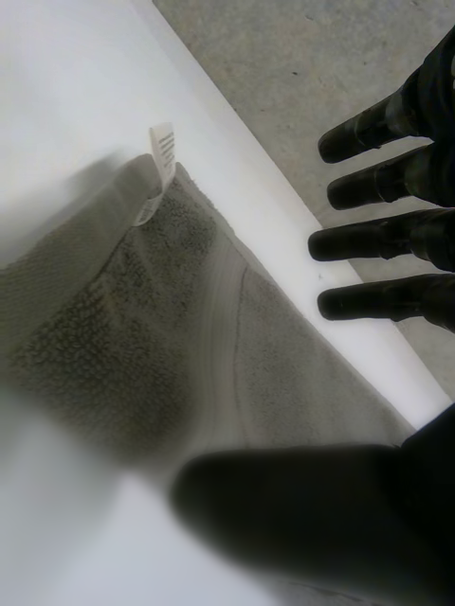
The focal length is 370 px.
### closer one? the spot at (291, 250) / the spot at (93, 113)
spot at (93, 113)

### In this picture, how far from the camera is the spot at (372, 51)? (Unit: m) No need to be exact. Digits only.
0.51

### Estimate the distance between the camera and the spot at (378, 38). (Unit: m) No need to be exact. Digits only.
0.50

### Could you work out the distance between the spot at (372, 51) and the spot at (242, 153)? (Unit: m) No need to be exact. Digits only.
0.24

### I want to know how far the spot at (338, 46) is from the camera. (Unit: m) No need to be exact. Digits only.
0.51

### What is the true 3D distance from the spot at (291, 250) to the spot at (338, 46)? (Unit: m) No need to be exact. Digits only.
0.31

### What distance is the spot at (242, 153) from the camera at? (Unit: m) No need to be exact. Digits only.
0.48

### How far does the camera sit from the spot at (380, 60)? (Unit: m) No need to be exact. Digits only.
0.51

